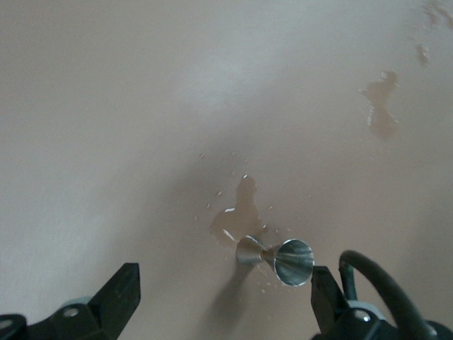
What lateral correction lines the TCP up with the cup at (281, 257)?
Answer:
50 millimeters to the right, more or less.
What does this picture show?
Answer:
A shiny metal double-ended cup, like a jigger, lies on a pale surface with puddles of liquid on it, and black gripper fingers show at the bottom edge.
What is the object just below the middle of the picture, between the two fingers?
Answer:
It is a small, shiny metal double-ended cup that looks like a jigger.
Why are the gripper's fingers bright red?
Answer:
They aren't red; the gripper's fingers are black.
